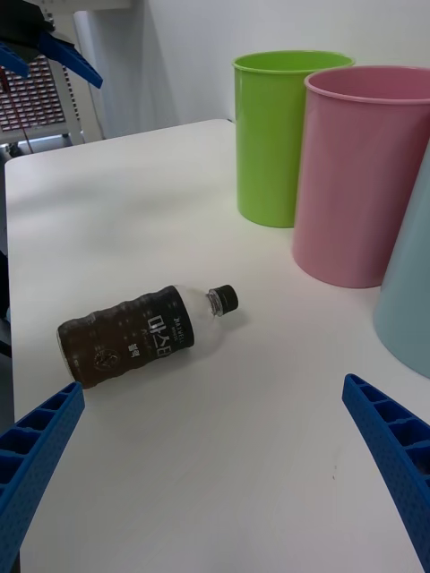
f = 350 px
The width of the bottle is 6.5 cm.
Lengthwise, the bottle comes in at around 18.2 cm.
